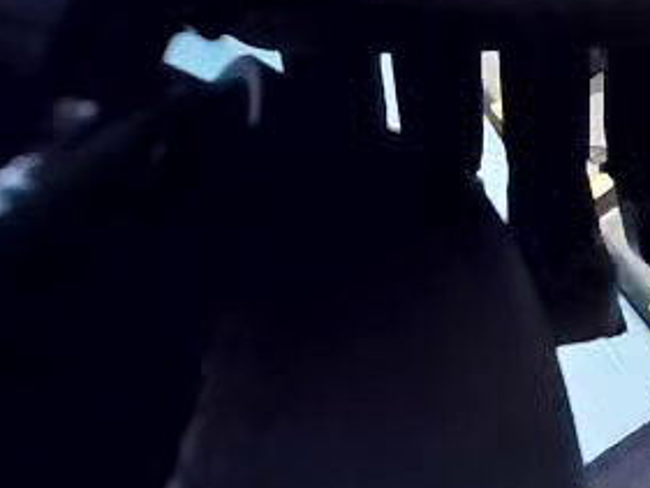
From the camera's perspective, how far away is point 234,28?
66mm

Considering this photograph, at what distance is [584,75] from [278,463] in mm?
67

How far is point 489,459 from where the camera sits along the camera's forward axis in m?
0.060

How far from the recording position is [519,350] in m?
0.067

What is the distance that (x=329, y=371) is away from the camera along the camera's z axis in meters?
0.063

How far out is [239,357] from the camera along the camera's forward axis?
66 millimetres

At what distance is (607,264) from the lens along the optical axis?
0.102m

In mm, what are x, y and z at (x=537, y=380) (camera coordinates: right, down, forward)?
(20, 13, 66)

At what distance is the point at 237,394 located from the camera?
6.3 cm

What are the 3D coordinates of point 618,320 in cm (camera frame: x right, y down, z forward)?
(4.7, 1.2, 10.6)

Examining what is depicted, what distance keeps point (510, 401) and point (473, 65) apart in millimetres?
54

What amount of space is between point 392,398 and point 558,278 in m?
0.048

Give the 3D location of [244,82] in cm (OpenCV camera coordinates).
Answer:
(-0.8, -1.7, 7.6)

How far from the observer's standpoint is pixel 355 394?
62 millimetres

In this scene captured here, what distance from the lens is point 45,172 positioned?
0.180 feet

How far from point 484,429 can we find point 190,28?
4.5 centimetres

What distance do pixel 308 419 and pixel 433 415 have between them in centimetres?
1.1

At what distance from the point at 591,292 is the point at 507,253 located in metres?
0.033
